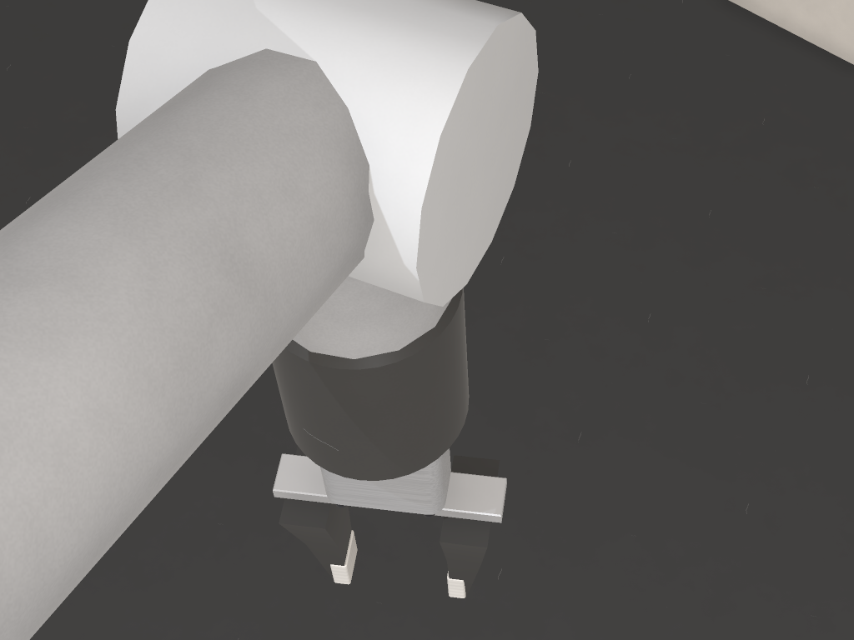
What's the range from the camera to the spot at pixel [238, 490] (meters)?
1.94
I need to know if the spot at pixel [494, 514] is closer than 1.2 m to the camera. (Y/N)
Y
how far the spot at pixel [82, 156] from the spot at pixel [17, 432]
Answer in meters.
2.23
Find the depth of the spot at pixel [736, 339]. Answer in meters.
2.10
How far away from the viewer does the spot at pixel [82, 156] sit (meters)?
2.38
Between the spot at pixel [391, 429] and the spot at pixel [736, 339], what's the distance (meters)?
1.73
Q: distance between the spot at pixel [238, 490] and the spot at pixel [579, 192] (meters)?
0.78
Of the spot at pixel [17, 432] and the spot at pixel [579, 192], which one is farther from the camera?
spot at pixel [579, 192]
